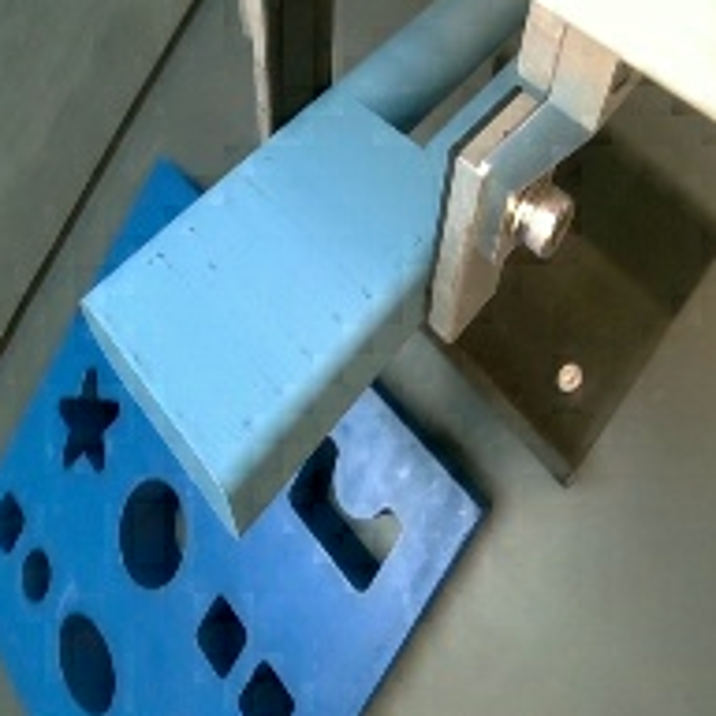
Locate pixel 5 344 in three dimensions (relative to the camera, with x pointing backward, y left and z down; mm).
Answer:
(-419, 261, -7)

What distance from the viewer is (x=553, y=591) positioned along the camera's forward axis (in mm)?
287

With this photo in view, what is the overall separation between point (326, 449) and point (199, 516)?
2.73 inches

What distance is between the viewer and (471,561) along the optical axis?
0.30 metres

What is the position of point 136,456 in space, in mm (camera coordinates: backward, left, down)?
(-313, 120, 40)

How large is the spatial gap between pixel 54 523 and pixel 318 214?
0.875ft

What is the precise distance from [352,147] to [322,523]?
0.18 meters

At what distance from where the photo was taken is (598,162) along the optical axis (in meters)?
0.27

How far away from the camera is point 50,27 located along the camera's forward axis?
363 mm

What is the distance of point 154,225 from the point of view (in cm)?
32.5

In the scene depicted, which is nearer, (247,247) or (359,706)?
(247,247)

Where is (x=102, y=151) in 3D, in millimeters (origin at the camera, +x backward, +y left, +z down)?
(-396, 179, -109)

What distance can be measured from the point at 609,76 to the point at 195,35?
0.35 metres

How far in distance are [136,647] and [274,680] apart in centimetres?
7.3

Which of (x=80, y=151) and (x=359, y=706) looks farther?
(x=80, y=151)

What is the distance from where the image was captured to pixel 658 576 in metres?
0.27

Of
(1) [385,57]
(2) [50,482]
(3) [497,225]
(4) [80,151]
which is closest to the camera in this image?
(3) [497,225]

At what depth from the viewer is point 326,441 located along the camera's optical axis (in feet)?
0.97

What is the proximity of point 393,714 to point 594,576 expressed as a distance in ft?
0.37

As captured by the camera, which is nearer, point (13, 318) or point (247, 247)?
point (247, 247)

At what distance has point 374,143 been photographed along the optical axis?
151mm

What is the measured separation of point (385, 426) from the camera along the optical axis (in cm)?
27.0

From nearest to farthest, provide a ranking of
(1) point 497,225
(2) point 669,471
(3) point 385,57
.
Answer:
(1) point 497,225 < (3) point 385,57 < (2) point 669,471
